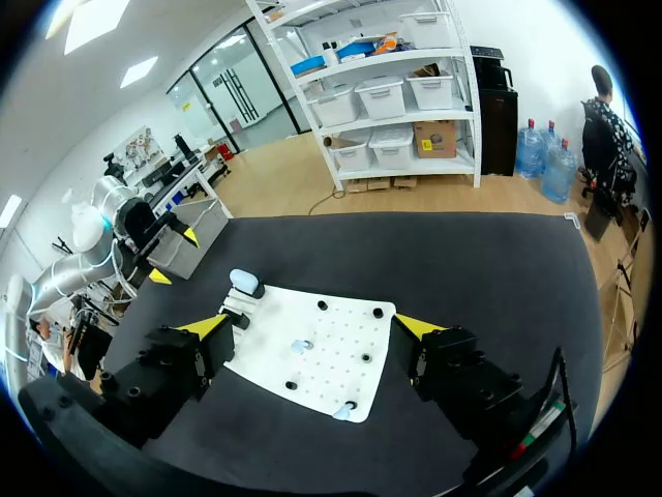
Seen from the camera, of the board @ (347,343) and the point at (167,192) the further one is the point at (167,192).
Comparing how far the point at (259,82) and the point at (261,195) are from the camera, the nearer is the point at (261,195).
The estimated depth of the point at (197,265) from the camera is 0.51m.
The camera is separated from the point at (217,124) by 3.82m.
